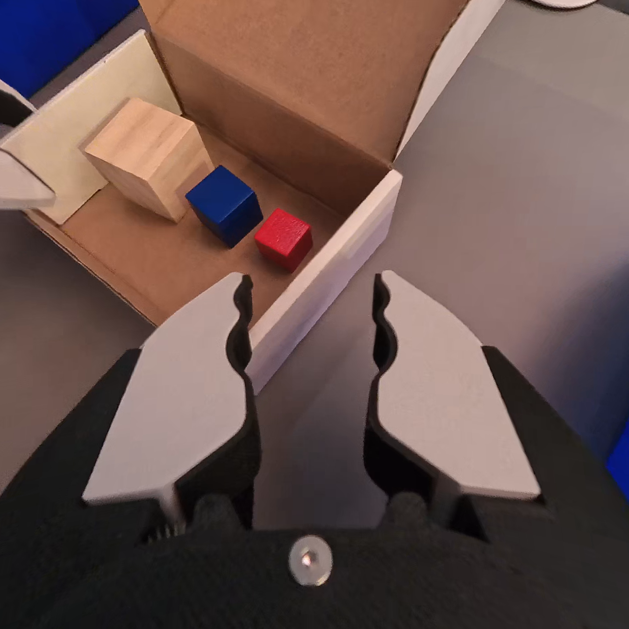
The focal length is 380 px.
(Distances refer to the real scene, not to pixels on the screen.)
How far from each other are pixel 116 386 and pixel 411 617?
6.9 cm

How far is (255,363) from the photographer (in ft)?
0.468

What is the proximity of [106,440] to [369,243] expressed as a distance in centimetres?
13.3

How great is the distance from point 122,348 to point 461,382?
0.166 meters

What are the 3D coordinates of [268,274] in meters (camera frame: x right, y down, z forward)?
(-0.024, -0.022, 0.194)

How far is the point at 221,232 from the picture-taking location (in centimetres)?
18.6

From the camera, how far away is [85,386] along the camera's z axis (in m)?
0.185

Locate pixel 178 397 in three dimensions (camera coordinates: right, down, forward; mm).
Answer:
(-29, 17, 81)

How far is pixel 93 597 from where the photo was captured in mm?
49

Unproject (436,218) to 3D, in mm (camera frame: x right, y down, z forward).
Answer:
(65, -53, 200)

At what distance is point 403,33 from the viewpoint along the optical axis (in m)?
0.151

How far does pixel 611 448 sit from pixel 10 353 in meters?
0.284

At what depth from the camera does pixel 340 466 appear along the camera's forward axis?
16.7cm

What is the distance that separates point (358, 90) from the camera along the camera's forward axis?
0.153 meters

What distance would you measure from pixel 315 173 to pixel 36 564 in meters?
0.171

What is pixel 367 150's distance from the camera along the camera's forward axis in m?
0.150

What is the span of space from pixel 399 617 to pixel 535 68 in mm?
290

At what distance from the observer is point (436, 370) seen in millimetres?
87
